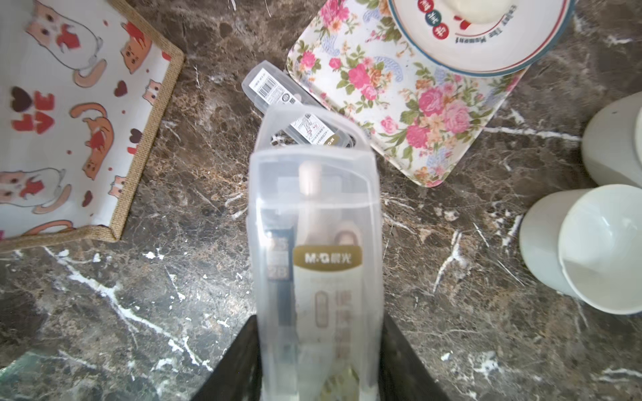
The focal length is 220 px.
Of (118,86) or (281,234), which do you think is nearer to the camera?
(281,234)

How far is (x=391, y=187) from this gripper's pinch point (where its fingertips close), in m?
0.192

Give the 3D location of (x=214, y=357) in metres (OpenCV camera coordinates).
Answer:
(-0.120, 0.168, 0.256)

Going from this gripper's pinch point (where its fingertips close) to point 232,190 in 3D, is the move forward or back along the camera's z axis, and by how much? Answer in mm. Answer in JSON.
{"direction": "forward", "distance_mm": 164}

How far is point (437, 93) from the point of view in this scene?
0.839ft

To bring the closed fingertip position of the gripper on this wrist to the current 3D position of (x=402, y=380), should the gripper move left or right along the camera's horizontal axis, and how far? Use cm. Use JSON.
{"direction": "right", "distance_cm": 2.4}

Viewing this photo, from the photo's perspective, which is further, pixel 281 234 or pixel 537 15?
pixel 537 15

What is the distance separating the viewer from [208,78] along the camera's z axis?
0.866 feet

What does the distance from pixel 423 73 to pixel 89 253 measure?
1.415 feet

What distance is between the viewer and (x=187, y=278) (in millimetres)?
258

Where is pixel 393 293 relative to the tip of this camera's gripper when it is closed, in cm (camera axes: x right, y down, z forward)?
(8.3, 4.9, 15.9)

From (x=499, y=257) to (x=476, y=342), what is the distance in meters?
0.093

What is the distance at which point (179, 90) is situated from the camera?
0.263 m

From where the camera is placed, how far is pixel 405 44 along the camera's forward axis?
25.7 centimetres

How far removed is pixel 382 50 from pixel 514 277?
0.283 metres

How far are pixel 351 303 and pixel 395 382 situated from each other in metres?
0.026

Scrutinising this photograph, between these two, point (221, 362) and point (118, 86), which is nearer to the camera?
point (221, 362)

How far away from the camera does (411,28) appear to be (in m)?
0.241

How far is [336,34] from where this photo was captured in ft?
0.855

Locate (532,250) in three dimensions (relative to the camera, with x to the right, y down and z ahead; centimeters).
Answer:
(22.1, 4.9, 23.3)

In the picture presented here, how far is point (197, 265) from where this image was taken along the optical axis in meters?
0.258

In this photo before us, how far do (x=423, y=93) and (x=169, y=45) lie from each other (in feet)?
0.954

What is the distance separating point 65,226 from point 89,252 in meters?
0.062

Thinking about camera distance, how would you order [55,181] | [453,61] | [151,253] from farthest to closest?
[151,253]
[453,61]
[55,181]

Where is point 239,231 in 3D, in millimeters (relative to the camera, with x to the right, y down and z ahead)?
(-92, 34, 258)

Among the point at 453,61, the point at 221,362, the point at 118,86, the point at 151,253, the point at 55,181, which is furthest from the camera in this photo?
the point at 151,253

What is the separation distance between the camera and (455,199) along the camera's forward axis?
25.6 centimetres
